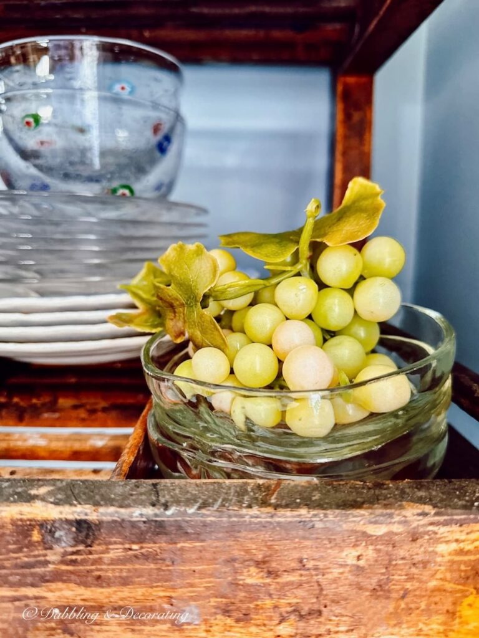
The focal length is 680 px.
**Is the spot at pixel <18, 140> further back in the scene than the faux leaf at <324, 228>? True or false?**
True

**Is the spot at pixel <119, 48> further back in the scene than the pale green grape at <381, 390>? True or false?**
True

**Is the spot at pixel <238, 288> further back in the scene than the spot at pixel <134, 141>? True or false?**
False

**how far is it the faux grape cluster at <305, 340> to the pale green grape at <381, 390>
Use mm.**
About 41 millimeters

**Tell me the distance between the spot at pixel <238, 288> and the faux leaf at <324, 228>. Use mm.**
About 47 millimeters

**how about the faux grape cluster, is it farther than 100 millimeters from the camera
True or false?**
True

